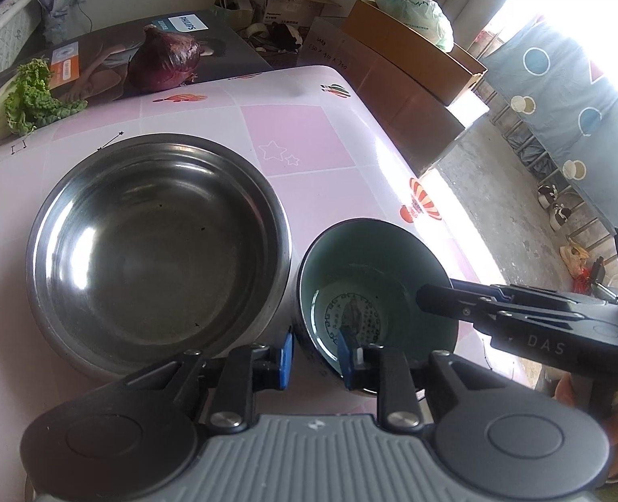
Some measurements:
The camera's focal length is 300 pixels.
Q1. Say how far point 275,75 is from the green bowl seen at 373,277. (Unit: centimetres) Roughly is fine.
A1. 34 centimetres

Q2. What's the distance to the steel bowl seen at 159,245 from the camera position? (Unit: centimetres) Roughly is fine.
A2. 20 centimetres

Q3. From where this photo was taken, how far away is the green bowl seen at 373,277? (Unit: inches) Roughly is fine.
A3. 8 inches

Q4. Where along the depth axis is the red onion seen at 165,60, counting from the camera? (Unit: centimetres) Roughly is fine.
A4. 29 centimetres

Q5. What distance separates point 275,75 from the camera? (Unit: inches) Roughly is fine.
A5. 15 inches

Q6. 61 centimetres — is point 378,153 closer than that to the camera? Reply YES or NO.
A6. YES

